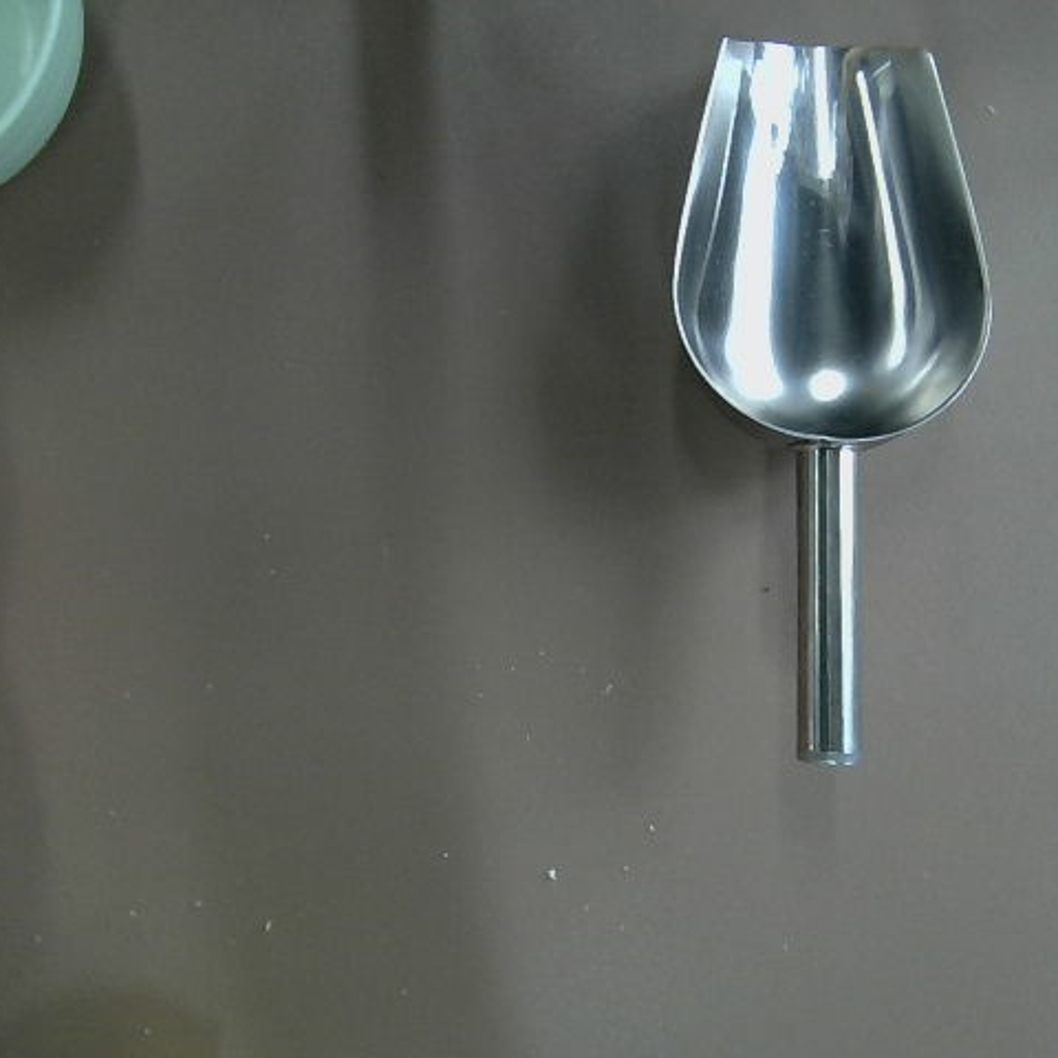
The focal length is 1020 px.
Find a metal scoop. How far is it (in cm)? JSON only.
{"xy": [838, 263], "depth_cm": 32.6}
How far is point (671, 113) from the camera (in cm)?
35.0
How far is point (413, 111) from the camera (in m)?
0.35
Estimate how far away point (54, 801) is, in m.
0.34
